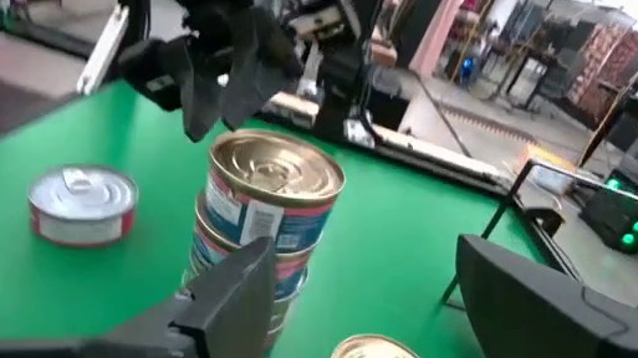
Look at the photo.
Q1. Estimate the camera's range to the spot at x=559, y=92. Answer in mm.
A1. 4505

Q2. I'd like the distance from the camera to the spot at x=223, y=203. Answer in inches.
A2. 9.1

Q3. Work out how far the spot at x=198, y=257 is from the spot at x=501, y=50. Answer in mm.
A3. 5202

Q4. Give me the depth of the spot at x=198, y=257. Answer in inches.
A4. 10.2

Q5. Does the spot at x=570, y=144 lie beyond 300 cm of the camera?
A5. yes

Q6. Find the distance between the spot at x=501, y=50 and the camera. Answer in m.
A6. 4.707

